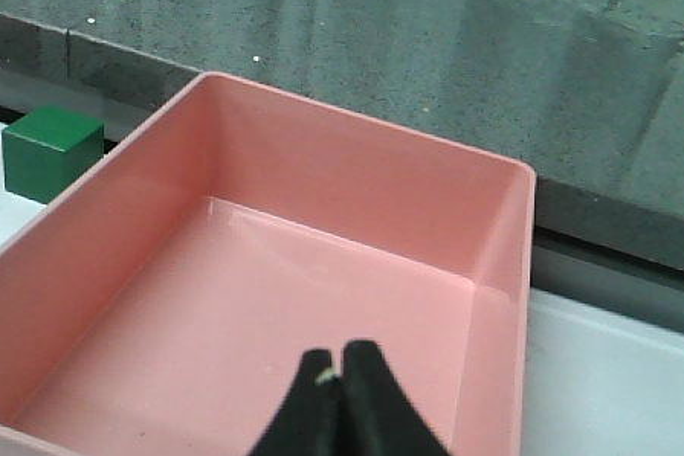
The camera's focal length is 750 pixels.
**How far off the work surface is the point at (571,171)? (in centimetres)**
9.2 centimeters

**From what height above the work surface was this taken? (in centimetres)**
33.1 centimeters

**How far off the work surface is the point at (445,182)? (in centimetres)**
7.5 centimeters

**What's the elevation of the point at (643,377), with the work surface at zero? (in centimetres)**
0.0 centimeters

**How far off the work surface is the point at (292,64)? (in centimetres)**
9.2 centimeters

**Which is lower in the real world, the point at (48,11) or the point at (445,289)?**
the point at (445,289)

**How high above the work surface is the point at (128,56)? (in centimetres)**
9.0 centimeters

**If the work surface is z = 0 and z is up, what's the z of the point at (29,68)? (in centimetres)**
5.7 centimeters

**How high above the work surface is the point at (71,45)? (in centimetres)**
8.6 centimeters

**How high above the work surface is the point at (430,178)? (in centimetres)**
7.5 centimeters

